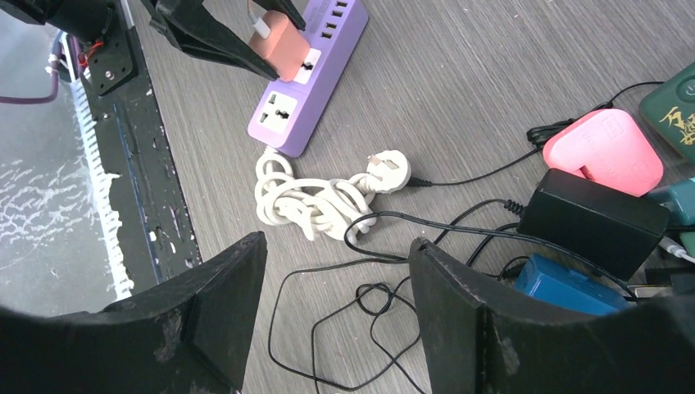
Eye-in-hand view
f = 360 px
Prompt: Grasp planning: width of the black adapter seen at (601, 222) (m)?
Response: 0.045 m

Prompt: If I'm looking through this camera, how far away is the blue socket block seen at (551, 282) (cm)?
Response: 21.0 cm

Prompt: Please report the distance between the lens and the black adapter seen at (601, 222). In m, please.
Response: 0.209 m

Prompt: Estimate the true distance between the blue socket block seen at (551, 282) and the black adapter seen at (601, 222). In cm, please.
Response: 4.7 cm

